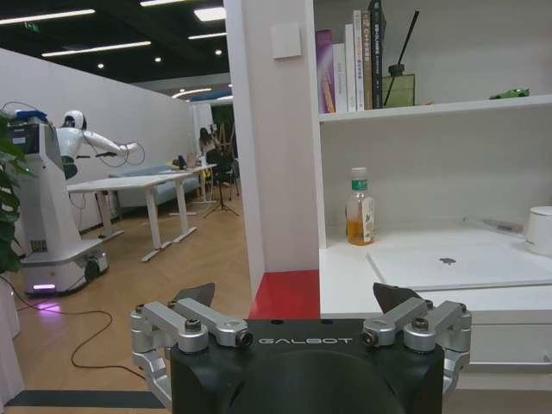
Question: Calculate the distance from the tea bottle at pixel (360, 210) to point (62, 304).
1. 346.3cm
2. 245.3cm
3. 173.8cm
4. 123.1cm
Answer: 2

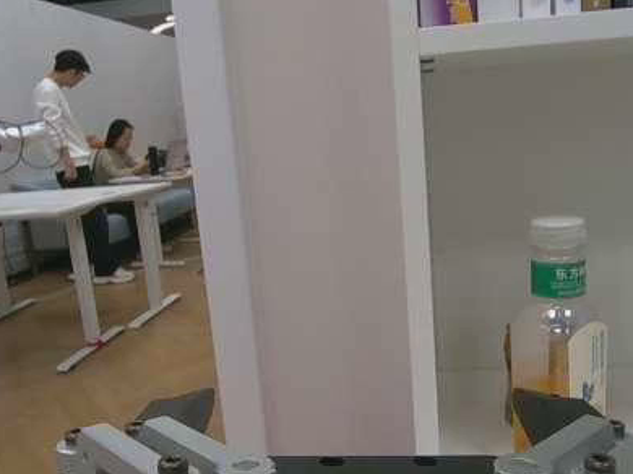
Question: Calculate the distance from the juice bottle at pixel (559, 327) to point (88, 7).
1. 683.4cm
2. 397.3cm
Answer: 1

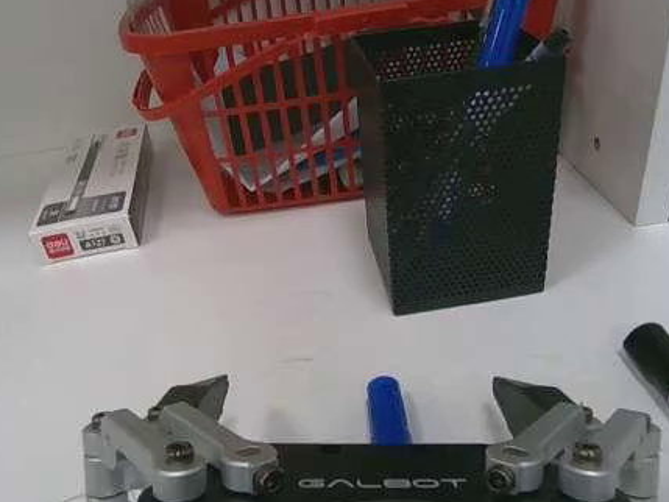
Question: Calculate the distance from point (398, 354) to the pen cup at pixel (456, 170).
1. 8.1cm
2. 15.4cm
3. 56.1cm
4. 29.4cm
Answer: 1

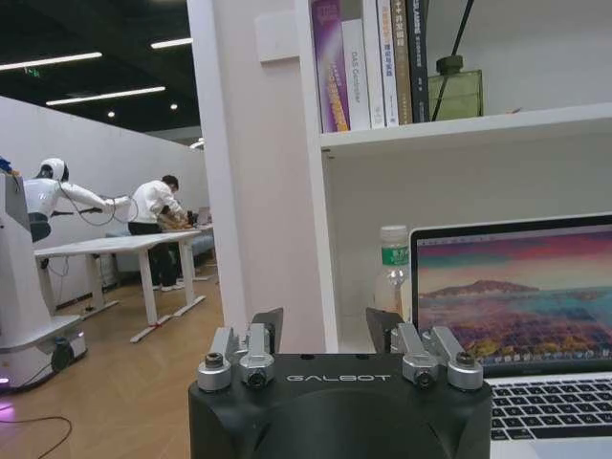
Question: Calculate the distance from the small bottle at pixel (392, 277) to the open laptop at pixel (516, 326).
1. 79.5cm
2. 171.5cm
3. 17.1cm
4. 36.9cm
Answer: 3

